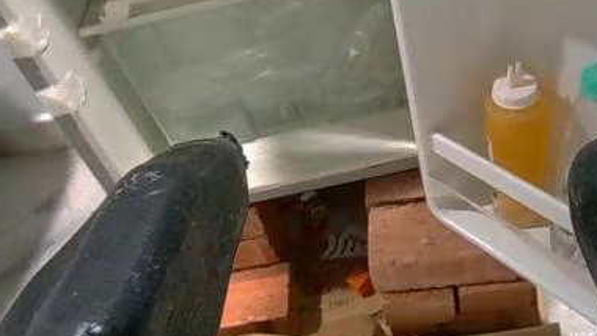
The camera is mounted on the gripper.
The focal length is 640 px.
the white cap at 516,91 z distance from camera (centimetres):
54.2
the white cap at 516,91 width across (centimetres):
3.7
